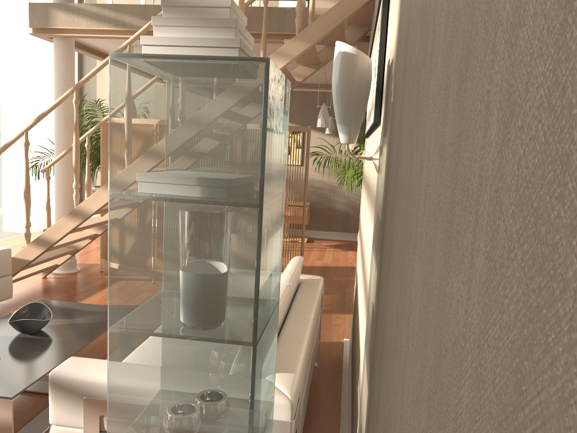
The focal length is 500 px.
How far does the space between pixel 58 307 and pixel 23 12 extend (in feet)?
17.9

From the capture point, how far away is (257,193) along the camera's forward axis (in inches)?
43.2

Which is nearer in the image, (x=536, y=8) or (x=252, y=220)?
(x=536, y=8)

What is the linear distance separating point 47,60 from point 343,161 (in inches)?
187

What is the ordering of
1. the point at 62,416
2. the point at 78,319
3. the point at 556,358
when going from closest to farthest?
1. the point at 556,358
2. the point at 62,416
3. the point at 78,319

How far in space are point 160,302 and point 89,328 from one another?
6.76 ft

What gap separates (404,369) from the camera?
618 millimetres

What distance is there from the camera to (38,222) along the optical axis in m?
7.60

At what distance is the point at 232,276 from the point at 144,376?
1.09ft

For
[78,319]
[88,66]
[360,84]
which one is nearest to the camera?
[360,84]

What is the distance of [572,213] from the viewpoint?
0.18m

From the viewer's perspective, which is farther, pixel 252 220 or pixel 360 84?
pixel 360 84

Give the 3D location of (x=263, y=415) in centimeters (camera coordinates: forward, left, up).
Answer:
(134, 7, -53)

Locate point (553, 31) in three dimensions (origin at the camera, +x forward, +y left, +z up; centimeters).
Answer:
(21, -11, 8)

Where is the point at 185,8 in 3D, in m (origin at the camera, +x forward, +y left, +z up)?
(1.15, 0.24, 0.48)

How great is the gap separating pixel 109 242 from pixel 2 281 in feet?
10.1

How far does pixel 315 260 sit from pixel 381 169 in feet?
17.1

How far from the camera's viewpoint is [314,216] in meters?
8.26

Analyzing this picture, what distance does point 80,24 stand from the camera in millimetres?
4814

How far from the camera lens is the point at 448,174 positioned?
1.39 ft

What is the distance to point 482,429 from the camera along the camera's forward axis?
0.28 meters

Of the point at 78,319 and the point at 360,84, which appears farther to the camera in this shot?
the point at 78,319

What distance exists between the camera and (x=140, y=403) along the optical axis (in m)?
1.20
